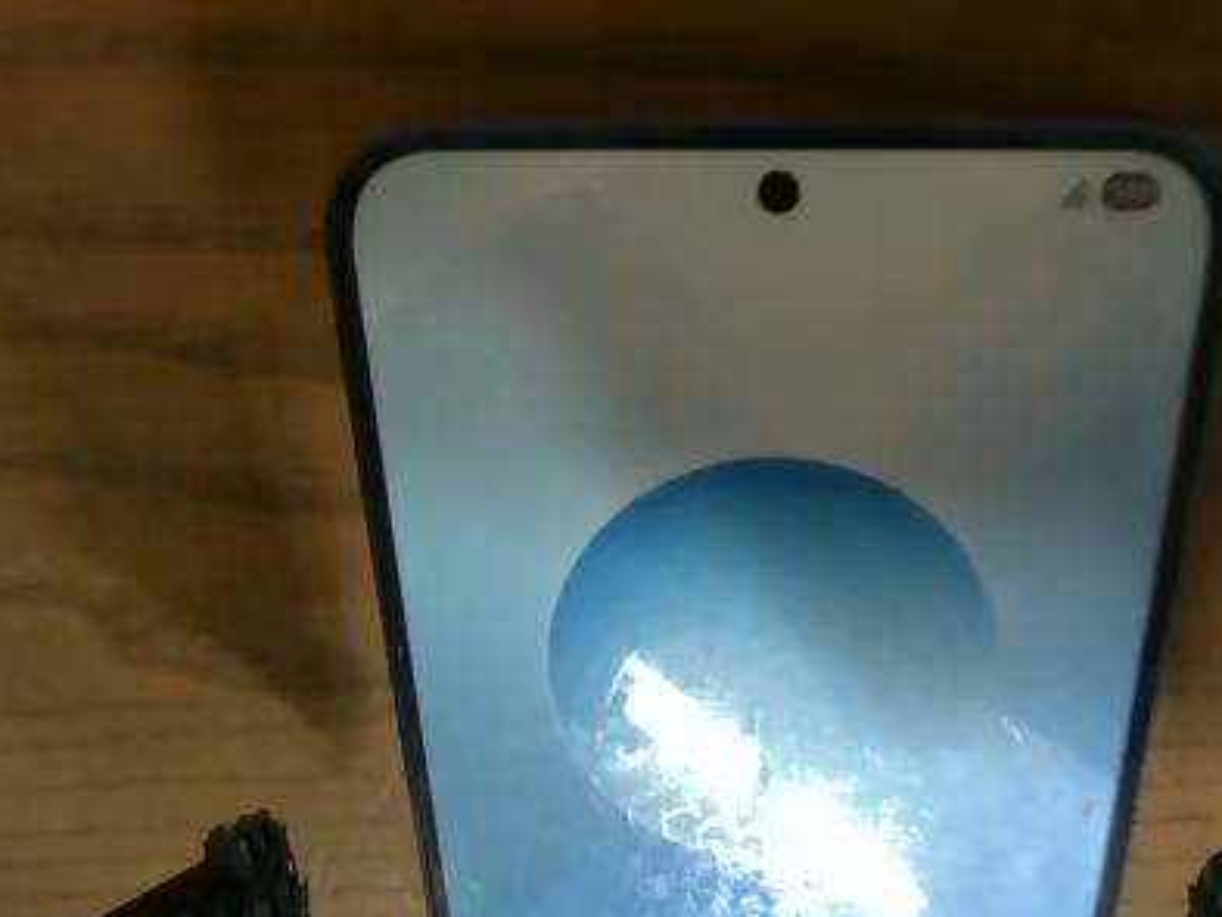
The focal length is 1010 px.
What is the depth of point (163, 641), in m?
0.11
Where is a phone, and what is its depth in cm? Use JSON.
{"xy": [778, 371], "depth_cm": 9.3}
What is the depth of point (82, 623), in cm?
10.6
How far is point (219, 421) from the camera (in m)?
0.10
